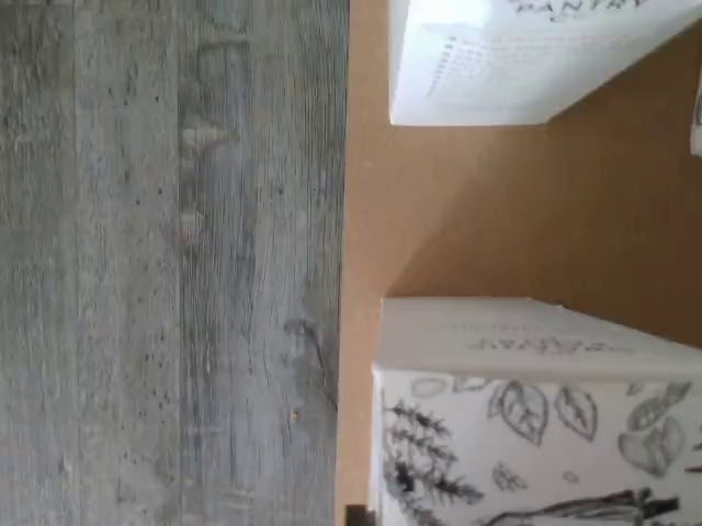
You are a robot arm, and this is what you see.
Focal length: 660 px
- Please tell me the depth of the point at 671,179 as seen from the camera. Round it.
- The z-distance from the camera to the point at 671,179 is 28 centimetres.
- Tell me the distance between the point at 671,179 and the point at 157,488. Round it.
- Going straight from the point at 671,179 to the point at 157,488 covers 30 centimetres.
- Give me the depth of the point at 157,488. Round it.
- The point at 157,488 appears at a camera distance of 37 centimetres.
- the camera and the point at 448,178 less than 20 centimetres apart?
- no
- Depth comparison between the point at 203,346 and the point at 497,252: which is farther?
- Given the point at 203,346 and the point at 497,252, the farther one from the lens is the point at 203,346.
